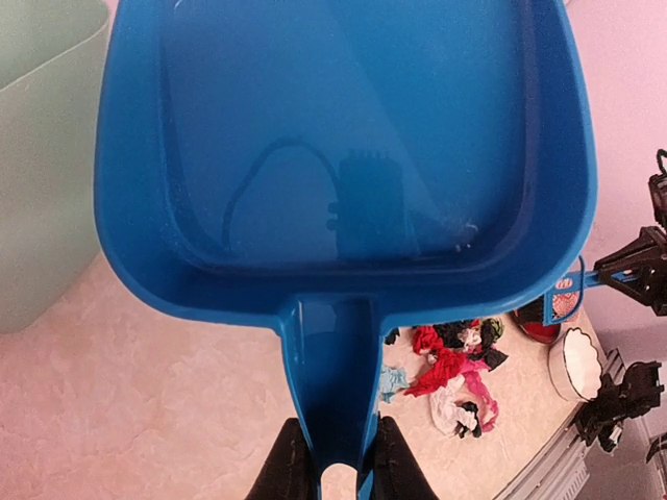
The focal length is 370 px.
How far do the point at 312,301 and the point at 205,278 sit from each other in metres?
0.031

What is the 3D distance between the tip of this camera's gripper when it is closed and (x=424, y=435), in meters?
0.362

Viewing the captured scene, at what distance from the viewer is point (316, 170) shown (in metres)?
0.092

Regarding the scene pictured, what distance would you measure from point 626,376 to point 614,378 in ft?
0.610

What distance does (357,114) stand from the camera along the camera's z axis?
90 millimetres

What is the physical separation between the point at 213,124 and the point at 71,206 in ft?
0.718

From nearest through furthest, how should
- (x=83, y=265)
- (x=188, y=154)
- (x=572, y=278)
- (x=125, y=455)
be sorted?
(x=188, y=154), (x=125, y=455), (x=83, y=265), (x=572, y=278)

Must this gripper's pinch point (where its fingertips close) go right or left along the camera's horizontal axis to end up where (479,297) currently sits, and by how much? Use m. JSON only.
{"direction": "right", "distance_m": 0.027}

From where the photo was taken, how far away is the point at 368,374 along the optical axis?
0.075 m

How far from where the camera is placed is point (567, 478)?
43.9cm

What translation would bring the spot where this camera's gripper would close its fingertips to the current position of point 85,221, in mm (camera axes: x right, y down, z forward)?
(-215, -76, 172)

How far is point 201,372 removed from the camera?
33.4cm

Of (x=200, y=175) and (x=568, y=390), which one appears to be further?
(x=568, y=390)

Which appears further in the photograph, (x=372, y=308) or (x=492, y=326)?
(x=492, y=326)

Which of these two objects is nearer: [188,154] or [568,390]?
[188,154]

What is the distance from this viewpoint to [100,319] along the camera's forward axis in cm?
31.3

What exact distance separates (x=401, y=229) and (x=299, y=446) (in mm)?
58

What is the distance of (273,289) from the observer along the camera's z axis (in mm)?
82

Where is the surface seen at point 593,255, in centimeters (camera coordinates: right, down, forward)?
(61.1, 1.2, 72.1)

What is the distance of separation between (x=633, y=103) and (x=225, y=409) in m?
0.916

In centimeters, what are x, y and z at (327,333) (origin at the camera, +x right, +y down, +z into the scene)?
(-0.1, 1.7, 7.6)

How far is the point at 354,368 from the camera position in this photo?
7.6 cm

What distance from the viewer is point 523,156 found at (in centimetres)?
8.5

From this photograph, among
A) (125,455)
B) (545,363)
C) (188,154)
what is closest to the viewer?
(188,154)

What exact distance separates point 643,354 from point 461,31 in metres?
0.933

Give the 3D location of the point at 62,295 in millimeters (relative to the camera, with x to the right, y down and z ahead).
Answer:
(-279, 46, 304)

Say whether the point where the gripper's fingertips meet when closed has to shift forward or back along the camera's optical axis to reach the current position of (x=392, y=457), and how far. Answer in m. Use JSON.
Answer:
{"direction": "back", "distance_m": 0.023}
